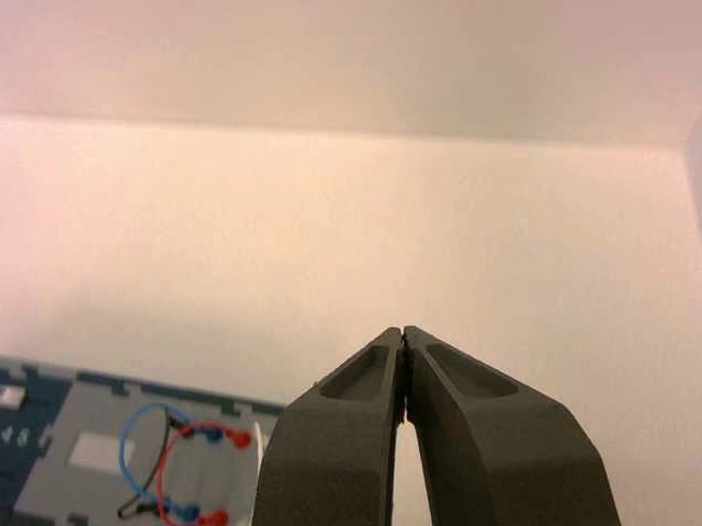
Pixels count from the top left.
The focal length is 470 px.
> How much depth separates the surface at [320, 347] from the surface at [70, 221] (cm)? Roughly is fine. Say it as you would aloud.
thirteen centimetres
> Please determine how far apart the surface at [70, 221] and the surface at [194, 56] are. In cm, please. Roughly is fine. Say it as you would aloud.
twenty-six centimetres
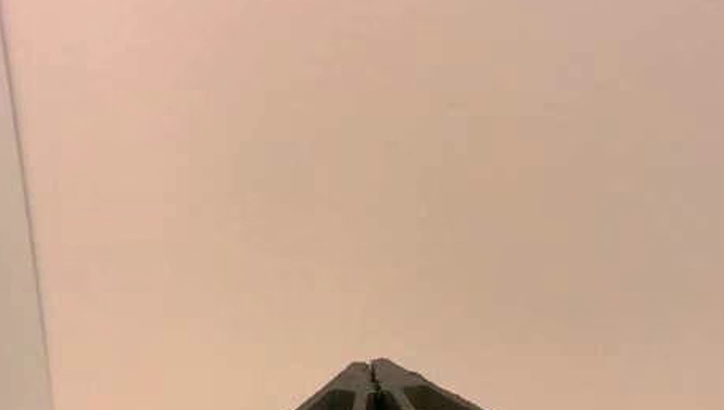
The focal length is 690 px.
> Please determine how far apart the surface at [392, 225] and the surface at [197, 190] are. In cm, please. Roughly is fine. Say it as you would aloud.
sixteen centimetres
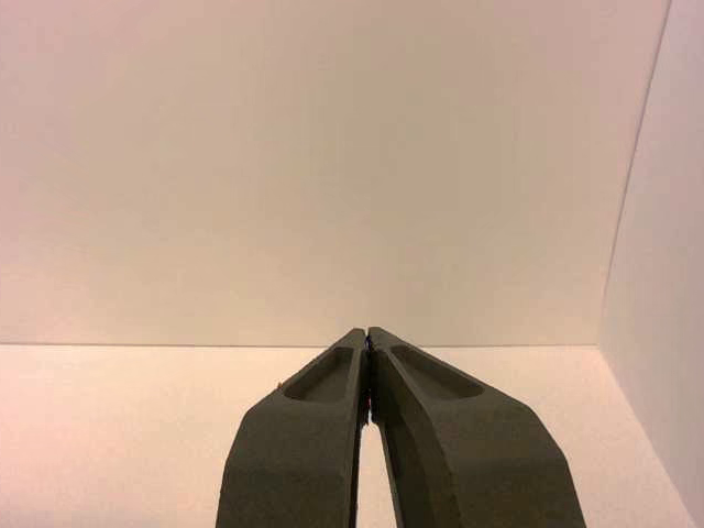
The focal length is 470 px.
> Please determine how far apart the surface at [307, 33] and the surface at [106, 31] are. In cm, please. Roughly is fine. Say it as you would aloud.
twenty-one centimetres
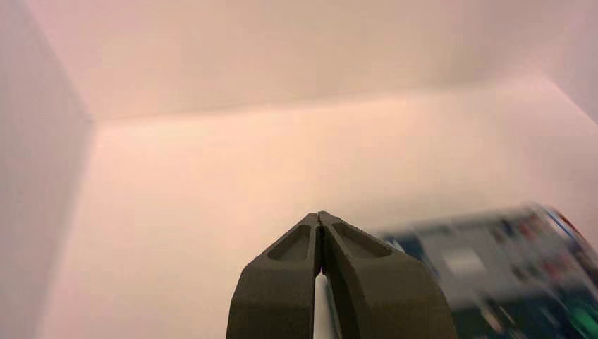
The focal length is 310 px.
> Please determine how far apart the surface at [163, 155] and the surface at [366, 222] are. In cm, please. Roughly is fine. Say it as you would aloud.
forty centimetres
